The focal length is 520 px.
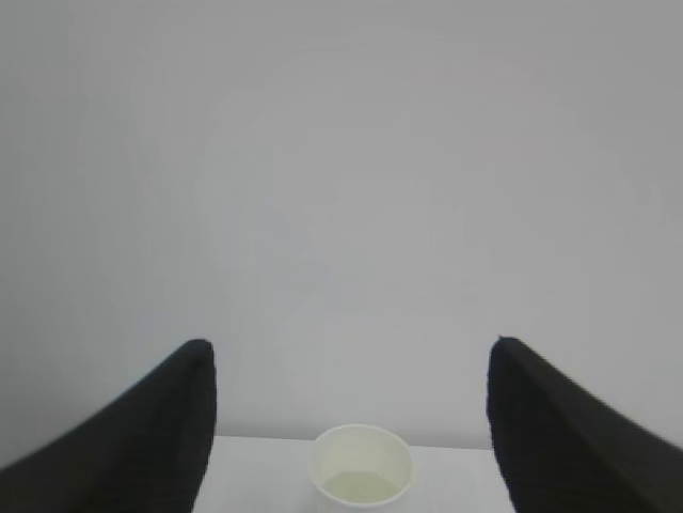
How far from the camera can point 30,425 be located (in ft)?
2.154

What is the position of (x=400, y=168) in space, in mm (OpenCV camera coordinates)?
(59, -70, 520)

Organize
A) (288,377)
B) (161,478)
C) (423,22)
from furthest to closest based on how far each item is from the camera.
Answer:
(288,377) → (423,22) → (161,478)

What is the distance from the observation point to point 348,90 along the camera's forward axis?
1.628ft

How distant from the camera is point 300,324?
23.08 inches

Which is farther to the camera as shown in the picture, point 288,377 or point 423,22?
point 288,377

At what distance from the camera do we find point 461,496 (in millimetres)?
528

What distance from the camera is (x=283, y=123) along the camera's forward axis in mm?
511

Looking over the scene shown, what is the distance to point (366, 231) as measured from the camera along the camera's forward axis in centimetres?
54.4

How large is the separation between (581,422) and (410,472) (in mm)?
350

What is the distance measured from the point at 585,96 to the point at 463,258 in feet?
0.621

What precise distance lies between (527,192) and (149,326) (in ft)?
1.420

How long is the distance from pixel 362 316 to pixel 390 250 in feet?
0.276

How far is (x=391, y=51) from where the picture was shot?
1.584 feet

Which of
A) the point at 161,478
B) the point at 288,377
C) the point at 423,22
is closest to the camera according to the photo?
the point at 161,478

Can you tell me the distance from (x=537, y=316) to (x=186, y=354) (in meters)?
0.524

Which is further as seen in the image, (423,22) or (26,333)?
(26,333)

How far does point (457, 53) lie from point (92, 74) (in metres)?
0.343

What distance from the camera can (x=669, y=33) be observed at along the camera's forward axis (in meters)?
0.464

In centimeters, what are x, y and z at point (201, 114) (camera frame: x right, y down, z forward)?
(-13.7, -12.1, 51.2)

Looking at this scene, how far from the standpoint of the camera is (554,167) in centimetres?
51.1

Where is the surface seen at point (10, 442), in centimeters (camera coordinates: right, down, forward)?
(-41.8, 25.7, 66.6)
